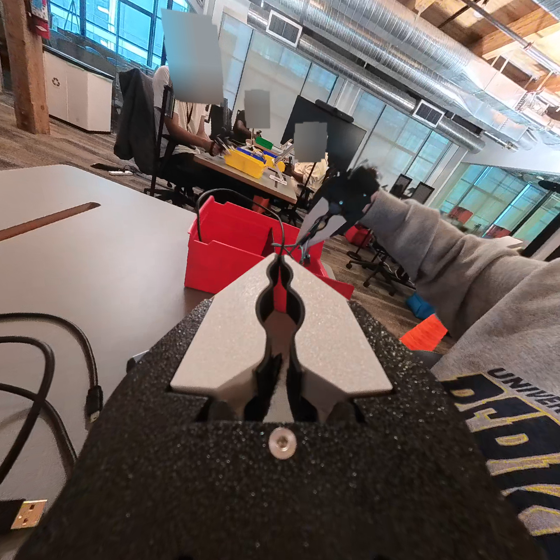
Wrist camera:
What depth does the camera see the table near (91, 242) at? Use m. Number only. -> 0.39
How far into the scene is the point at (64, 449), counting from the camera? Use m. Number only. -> 0.18
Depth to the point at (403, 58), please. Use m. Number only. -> 4.09
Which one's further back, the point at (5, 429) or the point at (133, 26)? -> point at (133, 26)
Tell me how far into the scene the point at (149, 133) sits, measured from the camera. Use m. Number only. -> 1.69
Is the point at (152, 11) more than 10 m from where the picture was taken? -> no
